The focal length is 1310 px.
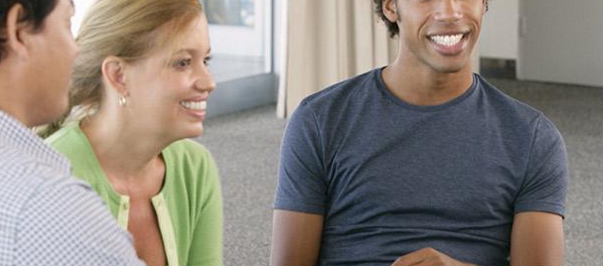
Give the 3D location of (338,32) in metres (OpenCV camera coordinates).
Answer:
(0.21, -0.58, 7.53)

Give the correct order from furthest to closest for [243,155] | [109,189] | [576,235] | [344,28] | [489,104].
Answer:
[344,28], [243,155], [576,235], [489,104], [109,189]

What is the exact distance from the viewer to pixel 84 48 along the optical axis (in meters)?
2.09

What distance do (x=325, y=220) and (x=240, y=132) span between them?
4492mm

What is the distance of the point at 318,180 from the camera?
243 centimetres

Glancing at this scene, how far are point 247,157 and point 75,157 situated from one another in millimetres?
4172

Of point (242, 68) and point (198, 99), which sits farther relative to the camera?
point (242, 68)

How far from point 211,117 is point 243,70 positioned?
1.76 ft

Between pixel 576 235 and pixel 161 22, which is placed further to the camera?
pixel 576 235

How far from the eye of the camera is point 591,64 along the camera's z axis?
925 centimetres

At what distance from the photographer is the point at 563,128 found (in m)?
7.28

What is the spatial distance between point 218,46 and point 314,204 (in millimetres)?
5248

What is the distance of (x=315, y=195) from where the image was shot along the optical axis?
2426 mm

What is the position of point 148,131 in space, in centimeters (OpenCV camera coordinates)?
(-24, 0, 206)

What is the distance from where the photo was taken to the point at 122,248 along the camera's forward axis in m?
1.32

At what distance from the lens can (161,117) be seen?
206 cm

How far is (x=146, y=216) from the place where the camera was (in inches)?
82.5

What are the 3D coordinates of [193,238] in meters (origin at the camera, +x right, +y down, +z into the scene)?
(-0.18, 0.17, 2.18)

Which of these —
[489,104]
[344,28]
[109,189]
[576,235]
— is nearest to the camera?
[109,189]

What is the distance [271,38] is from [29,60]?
264 inches

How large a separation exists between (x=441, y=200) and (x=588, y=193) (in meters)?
3.26

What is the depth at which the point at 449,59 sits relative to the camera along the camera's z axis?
2.40 m
